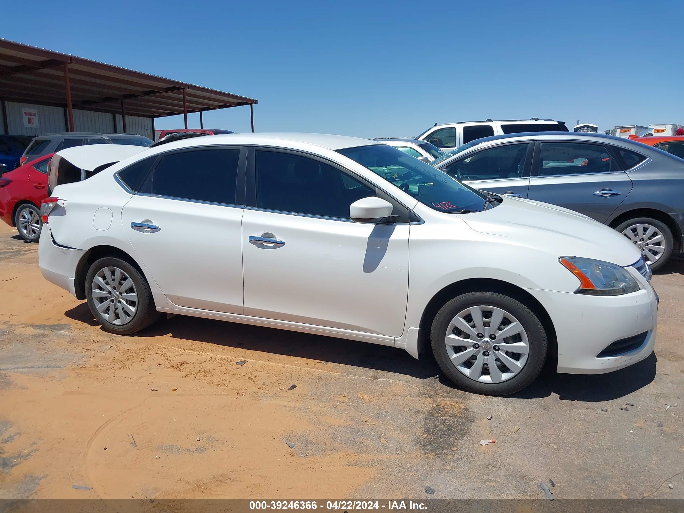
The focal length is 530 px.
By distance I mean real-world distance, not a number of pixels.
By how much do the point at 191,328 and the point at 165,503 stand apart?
254 cm

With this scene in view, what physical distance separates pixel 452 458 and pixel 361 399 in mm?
842

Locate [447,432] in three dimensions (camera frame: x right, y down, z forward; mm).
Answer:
(625, 1049, 3156)

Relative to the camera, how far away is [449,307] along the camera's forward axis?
11.5 feet

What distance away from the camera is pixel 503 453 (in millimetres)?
2943

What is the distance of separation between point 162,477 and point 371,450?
1.13 meters

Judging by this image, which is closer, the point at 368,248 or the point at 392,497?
the point at 392,497

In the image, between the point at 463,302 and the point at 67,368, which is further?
the point at 67,368

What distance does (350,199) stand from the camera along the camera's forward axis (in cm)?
384

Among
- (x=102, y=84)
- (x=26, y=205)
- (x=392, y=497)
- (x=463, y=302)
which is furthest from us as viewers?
(x=102, y=84)

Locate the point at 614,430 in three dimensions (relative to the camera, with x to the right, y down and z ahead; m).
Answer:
(1.62, 1.04, 3.15)

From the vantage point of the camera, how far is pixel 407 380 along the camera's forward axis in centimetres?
384

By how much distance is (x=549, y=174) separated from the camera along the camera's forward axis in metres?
6.52

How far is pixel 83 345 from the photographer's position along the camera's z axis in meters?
4.58

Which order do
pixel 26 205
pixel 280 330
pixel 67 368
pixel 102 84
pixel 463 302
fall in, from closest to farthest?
1. pixel 463 302
2. pixel 67 368
3. pixel 280 330
4. pixel 26 205
5. pixel 102 84

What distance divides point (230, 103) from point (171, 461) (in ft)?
81.2

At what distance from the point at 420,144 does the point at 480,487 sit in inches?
352

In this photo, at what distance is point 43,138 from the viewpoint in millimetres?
10422

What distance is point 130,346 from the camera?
4555 mm

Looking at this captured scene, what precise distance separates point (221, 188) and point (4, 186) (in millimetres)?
6883

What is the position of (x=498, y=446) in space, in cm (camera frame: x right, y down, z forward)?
(89, 108, 301)

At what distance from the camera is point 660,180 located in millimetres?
6184
